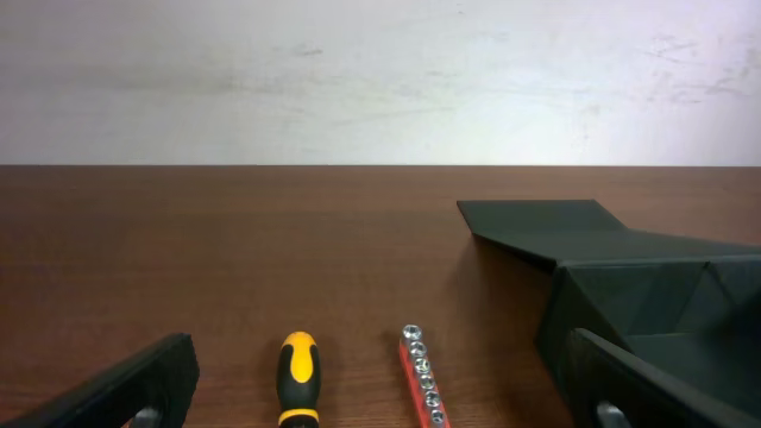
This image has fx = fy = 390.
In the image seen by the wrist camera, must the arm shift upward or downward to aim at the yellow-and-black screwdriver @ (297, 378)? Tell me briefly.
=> Down, in the image.
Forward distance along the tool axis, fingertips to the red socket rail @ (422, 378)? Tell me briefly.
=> The red socket rail @ (422, 378): 118 mm.
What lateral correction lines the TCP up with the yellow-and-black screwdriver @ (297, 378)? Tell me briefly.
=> Probably 55 mm left.
